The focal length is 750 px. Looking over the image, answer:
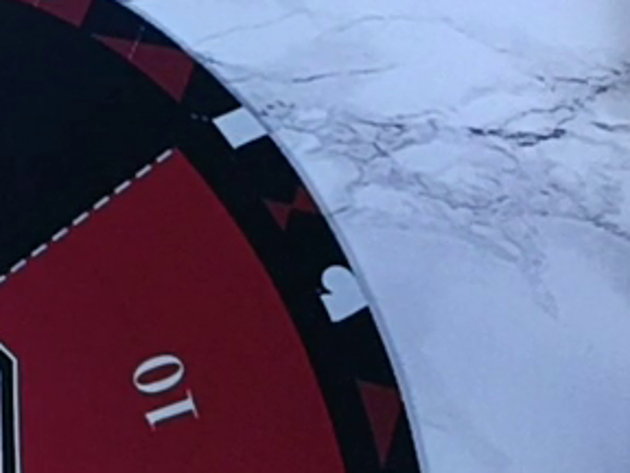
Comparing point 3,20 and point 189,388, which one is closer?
point 189,388

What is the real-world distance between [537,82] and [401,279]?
0.078 metres

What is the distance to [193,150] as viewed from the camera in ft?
0.719

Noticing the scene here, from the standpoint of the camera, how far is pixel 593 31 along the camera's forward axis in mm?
234

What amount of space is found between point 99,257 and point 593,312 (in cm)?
14.1

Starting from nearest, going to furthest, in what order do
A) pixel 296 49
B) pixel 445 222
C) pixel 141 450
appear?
pixel 141 450 < pixel 445 222 < pixel 296 49

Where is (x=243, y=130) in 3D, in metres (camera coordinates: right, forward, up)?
(-0.021, 0.221, 0.031)

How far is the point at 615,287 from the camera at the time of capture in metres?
0.205

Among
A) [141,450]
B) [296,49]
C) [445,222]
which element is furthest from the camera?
[296,49]

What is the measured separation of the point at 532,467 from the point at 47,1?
0.698 feet

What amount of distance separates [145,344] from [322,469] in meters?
0.058

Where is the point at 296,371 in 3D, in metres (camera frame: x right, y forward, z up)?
(-0.005, 0.197, -0.035)

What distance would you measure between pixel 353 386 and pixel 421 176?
0.064 metres

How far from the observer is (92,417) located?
0.632 feet

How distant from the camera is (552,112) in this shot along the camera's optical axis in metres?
0.224

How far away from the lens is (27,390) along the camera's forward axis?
195 millimetres

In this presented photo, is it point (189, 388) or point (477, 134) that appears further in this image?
point (477, 134)

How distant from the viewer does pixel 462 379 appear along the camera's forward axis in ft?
0.647

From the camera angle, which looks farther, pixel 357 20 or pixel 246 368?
pixel 357 20

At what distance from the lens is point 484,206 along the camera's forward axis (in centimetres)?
21.4

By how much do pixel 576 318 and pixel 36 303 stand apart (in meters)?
0.152

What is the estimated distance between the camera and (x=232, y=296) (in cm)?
20.4

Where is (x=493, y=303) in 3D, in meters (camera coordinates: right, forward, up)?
(0.049, 0.204, -0.018)
